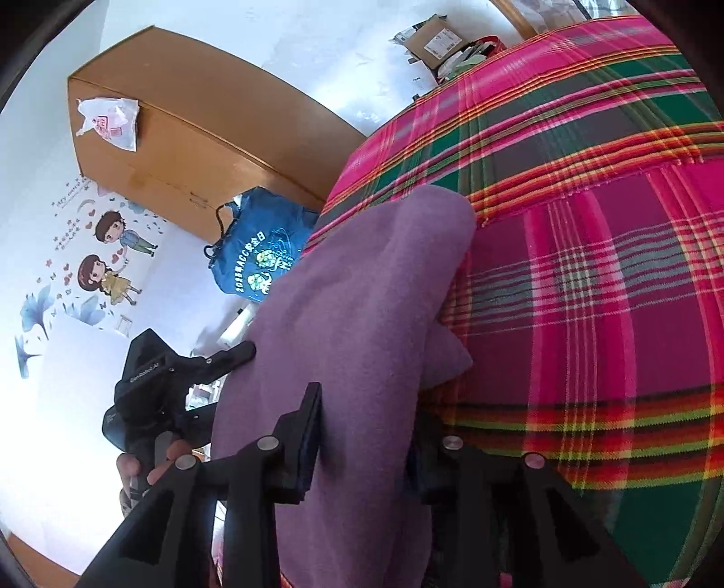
Prompt: Which of the plaid cloth at [588, 272] and the brown cabinet at [181, 127] is at the greater distance from the camera?
Response: brown cabinet

Prompt: Which one is deeper in the image, the surface at [365, 88] or the surface at [401, 329]?
Response: surface at [365, 88]

Prompt: Which is farther out, the surface at [362, 315] or the blue bag at [262, 244]?
Response: blue bag at [262, 244]

Prompt: Are the camera and the surface at [169, 240] separated by more than 200 cm?
Response: Nope.

Prompt: So is the surface at [366, 123] further from the camera than 200 cm, would you say?
Response: Nope.

Prompt: From the camera, how far is the surface at [377, 144] (cm)? Roughly is fine. Number only.
Response: 36

Prompt: I'd like the distance from the camera to the surface at [553, 261]. Report lengths in cm. Roughly is fine. Number only.
Response: 10

